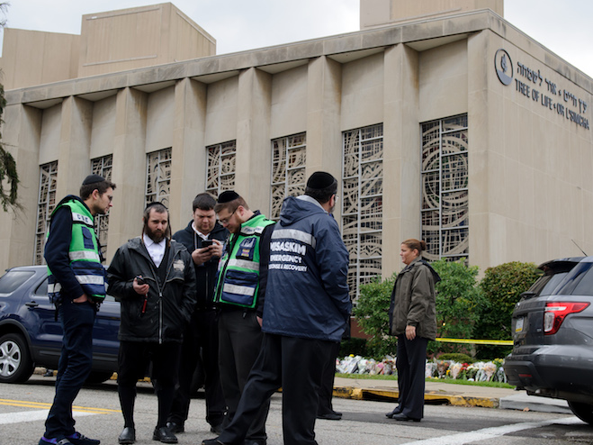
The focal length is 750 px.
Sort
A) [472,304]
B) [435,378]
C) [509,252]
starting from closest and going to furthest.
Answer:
[435,378]
[472,304]
[509,252]

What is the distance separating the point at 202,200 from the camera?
22.0ft

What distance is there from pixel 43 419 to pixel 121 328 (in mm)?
1479

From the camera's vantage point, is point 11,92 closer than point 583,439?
No

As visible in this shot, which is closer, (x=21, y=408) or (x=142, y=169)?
(x=21, y=408)

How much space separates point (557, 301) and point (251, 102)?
1882 cm

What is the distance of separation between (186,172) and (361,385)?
15813 mm

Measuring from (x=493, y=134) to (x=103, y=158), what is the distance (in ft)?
52.8

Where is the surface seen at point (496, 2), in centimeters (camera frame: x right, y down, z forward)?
(697, -768, 2637)

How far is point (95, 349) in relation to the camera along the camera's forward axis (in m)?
10.4

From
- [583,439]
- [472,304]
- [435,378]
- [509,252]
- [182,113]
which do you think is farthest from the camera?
[182,113]

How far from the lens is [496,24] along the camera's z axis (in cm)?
2134

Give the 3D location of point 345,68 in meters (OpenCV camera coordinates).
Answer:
(1.57, -4.96, 24.34)

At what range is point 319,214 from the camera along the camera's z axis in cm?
515

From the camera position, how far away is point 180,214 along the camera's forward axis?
2622 centimetres

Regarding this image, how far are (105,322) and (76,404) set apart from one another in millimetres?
2343

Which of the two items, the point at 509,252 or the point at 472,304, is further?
the point at 509,252

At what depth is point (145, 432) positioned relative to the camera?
250 inches

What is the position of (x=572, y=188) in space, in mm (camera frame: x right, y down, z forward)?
(8785, -1073, 24029)

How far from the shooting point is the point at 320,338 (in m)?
4.89

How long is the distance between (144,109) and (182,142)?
3193 mm

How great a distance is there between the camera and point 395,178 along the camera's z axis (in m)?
21.8

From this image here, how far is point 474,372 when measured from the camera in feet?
45.8
